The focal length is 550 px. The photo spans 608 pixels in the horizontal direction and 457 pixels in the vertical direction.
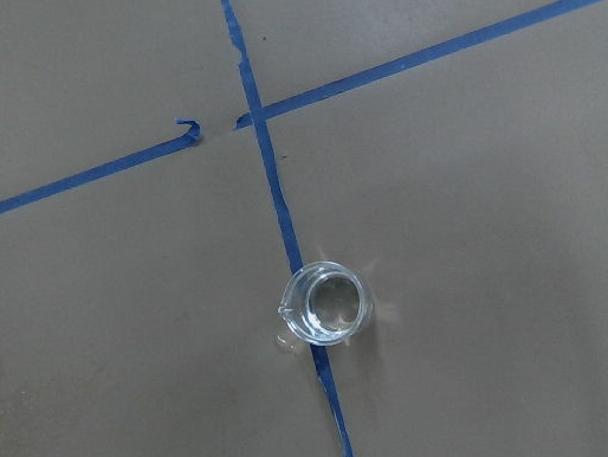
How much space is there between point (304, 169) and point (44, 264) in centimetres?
22.2

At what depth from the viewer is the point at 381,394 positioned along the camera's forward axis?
1.214ft

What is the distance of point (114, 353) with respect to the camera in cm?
42.2

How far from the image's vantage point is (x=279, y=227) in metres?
0.401

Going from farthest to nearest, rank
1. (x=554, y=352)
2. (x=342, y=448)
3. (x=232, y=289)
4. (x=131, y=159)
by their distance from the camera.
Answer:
(x=131, y=159)
(x=232, y=289)
(x=342, y=448)
(x=554, y=352)

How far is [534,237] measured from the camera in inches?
14.05

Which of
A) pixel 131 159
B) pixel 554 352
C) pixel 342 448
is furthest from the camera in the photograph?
pixel 131 159

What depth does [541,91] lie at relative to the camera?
14.42 inches

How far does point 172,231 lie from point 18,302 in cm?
14.1

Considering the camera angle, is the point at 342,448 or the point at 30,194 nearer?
the point at 342,448

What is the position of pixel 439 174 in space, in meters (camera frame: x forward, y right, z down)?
(0.377, 0.095, -0.038)

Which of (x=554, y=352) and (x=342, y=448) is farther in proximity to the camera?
(x=342, y=448)

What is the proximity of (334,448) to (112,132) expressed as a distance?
0.294 m

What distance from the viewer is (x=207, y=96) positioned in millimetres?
428

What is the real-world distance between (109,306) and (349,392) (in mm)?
194

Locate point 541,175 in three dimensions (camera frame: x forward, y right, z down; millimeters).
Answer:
(360, 160, -36)

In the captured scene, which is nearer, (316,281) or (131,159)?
(316,281)

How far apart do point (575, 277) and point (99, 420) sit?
1.160 feet

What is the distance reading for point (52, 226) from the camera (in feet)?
1.470

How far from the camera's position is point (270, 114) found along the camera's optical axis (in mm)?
414

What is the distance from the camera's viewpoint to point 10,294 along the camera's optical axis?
450 mm

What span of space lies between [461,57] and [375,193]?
11.5cm

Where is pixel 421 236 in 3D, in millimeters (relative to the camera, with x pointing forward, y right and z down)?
(375, 82, 5)
